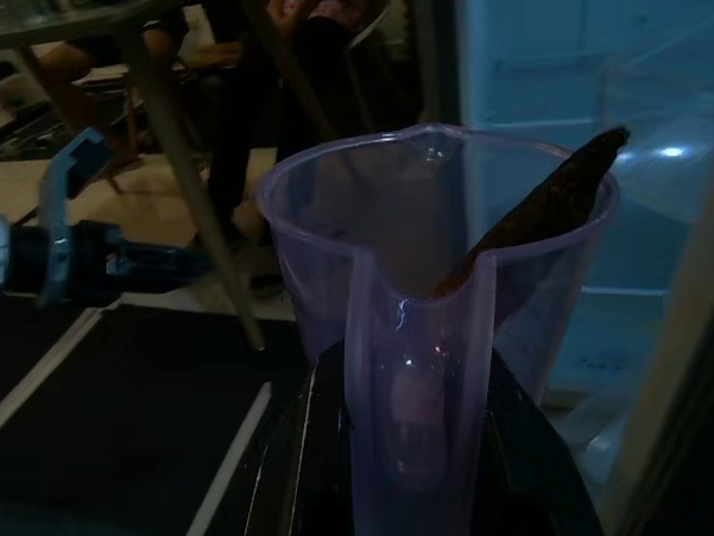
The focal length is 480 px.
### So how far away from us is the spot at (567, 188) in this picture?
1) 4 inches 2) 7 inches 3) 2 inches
1

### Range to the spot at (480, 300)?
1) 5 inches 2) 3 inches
2

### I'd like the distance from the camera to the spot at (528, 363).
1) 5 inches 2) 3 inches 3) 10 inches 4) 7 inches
1

